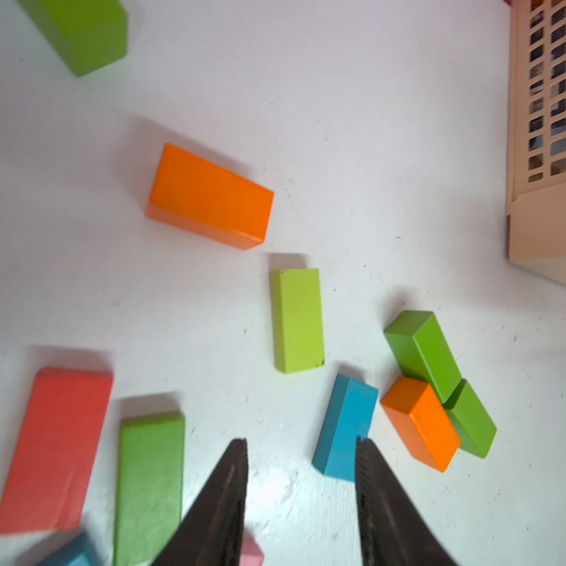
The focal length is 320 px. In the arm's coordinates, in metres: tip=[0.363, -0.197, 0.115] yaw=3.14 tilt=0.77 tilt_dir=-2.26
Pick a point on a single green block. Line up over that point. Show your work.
Single green block: pixel (150, 485)
Spot straight below the gripper: (206, 388)
Gap right in the image ≈ -0.029 m
Gap up in the image ≈ -0.038 m
Image right, in the arm's axes = (cos(yaw), sin(yaw)) = (cos(3.14), sin(3.14)) = (-1.000, 0.002)
Image up, in the arm's axes = (-sin(yaw), cos(yaw)) = (-0.002, -1.000)
Move = gap right × image right + gap up × image up = -0.029 × (-1.000, 0.002) + (-0.038) × (-0.002, -1.000) = (0.029, 0.038) m
Goal = tip + move = (0.363, -0.197) + (0.029, 0.038) = (0.392, -0.159) m
Distance to move = √(0.029² + 0.038²) = 0.048 m
Lined up already (within 0.02 m)? 0.048 ≥ 0.02, so no
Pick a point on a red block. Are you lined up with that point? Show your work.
Red block: pixel (55, 447)
Spot straight below the gripper: (206, 388)
Gap right in the image ≈ -0.067 m
Gap up in the image ≈ -0.013 m
Image right, in the arm's axes = (cos(yaw), sin(yaw)) = (cos(3.14), sin(3.14)) = (-1.000, 0.002)
Image up, in the arm's axes = (-sin(yaw), cos(yaw)) = (-0.002, -1.000)
Move = gap right × image right + gap up × image up = -0.067 × (-1.000, 0.002) + (-0.013) × (-0.002, -1.000) = (0.067, 0.013) m
Goal = tip + move = (0.363, -0.197) + (0.067, 0.013) = (0.430, -0.184) m
Distance to move = √(0.067² + 0.013²) = 0.068 m
Lined up (within 0.02 m)? 0.068 ≥ 0.02, so no
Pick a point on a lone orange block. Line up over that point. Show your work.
Lone orange block: pixel (209, 195)
Spot straight below the gripper: (206, 388)
Gap right in the image ≈ -0.009 m
Gap up in the image ≈ 0.095 m
Image right, in the arm's axes = (cos(yaw), sin(yaw)) = (cos(3.14), sin(3.14)) = (-1.000, 0.002)
Image up, in the arm's axes = (-sin(yaw), cos(yaw)) = (-0.002, -1.000)
Move = gap right × image right + gap up × image up = -0.009 × (-1.000, 0.002) + 0.095 × (-0.002, -1.000) = (0.009, -0.095) m
Goal = tip + move = (0.363, -0.197) + (0.009, -0.095) = (0.372, -0.292) m
Distance to move = √(0.009² + (-0.095)²) = 0.095 m
Lined up already (within 0.02 m)? 0.095 ≥ 0.02, so no
